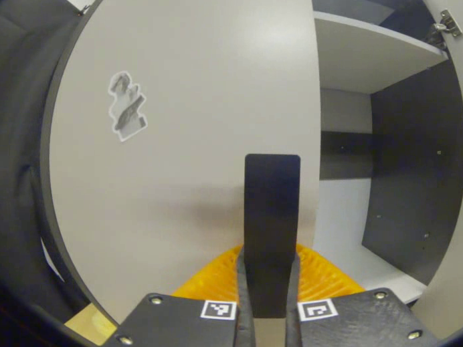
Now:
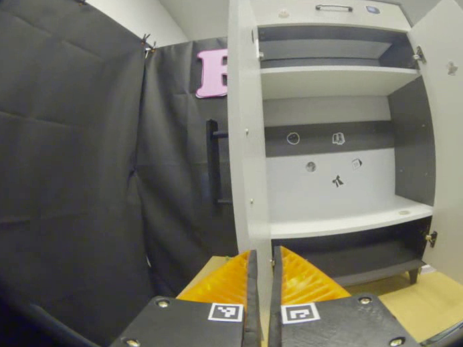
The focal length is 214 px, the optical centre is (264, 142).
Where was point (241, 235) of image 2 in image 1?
moved
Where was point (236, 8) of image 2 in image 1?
moved
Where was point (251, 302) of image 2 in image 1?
on the gripper
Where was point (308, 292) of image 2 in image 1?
on the gripper
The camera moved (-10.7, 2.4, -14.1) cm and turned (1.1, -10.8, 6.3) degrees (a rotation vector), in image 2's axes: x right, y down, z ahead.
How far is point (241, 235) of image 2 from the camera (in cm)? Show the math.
Same point in image 1: it moved, so can't triangulate
Depth: about 12.3 cm
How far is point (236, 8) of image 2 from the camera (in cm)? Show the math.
Same point in image 1: it moved, so can't triangulate
Depth: about 13.1 cm
